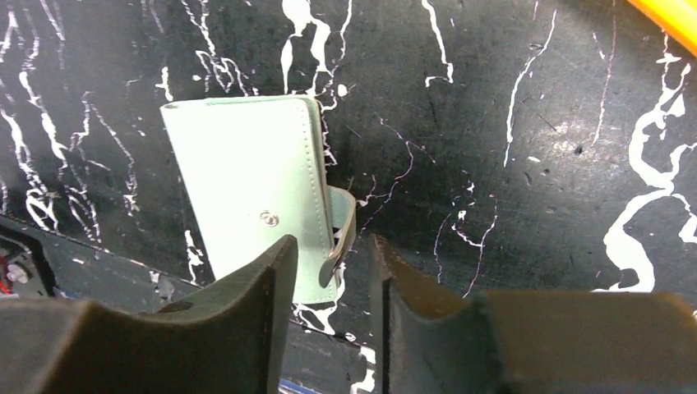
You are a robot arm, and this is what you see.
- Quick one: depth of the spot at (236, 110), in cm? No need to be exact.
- Maybe 14 cm.
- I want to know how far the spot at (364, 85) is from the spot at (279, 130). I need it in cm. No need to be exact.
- About 4 cm, straight-line.
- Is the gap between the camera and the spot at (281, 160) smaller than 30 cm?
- yes
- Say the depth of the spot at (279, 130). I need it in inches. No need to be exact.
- Around 6 in.
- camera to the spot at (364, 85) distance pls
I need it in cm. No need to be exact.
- 14 cm.
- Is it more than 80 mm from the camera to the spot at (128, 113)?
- yes
